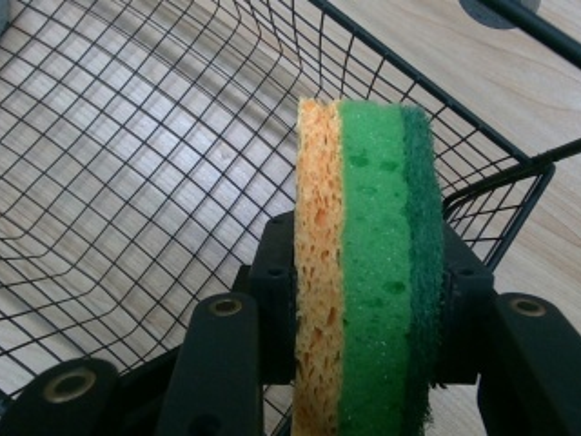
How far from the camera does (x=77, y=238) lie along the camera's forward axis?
18.7 cm

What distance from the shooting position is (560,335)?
6.1 cm

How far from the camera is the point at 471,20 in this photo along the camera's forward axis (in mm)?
206

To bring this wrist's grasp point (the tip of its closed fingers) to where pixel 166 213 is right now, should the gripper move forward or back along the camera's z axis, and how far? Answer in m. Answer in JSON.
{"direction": "forward", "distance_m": 0.077}

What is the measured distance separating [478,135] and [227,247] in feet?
0.452

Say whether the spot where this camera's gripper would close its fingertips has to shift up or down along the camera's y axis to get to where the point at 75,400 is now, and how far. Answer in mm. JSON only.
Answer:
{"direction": "down", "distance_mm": 18}

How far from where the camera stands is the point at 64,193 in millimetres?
190

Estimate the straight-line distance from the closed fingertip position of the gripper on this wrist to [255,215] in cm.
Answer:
8.5

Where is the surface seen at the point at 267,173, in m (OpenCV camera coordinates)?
(-0.011, -0.021, 0.191)

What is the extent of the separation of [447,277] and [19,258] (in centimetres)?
19.0

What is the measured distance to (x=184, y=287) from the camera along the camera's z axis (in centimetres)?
18.3

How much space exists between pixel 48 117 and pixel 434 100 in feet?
0.622

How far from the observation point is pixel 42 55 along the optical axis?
20.1cm

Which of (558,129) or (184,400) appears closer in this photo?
(184,400)

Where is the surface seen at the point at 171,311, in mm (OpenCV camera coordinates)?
(-53, 42, 183)

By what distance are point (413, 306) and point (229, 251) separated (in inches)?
4.99

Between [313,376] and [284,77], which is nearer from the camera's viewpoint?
[313,376]

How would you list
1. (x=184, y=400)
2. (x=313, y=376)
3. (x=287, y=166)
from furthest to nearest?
(x=287, y=166) > (x=313, y=376) > (x=184, y=400)

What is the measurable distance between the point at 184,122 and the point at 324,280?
14.7 cm

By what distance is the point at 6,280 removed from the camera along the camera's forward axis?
0.609 feet

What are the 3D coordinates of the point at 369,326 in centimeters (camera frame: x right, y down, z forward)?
(1.4, 1.9, 6.9)

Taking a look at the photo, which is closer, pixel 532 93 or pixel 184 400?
pixel 184 400

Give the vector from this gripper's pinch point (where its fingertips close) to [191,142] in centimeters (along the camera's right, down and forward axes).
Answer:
(-6.5, -4.3, 8.2)

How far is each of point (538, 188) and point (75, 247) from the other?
0.617ft

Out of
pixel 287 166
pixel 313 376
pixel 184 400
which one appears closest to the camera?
pixel 184 400

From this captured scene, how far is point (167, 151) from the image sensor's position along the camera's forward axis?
0.193 metres

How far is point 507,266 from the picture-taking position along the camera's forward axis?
18.6 centimetres
